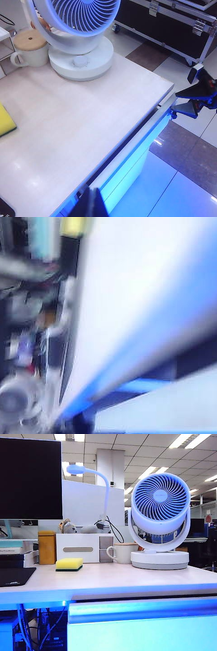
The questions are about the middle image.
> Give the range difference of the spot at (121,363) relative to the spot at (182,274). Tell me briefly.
0.096 m more distance.
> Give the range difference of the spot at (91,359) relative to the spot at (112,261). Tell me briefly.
0.050 m more distance.
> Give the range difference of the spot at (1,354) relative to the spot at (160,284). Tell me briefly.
1.974 m more distance.
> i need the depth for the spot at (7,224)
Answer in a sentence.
The camera is 0.927 m from the spot at (7,224).
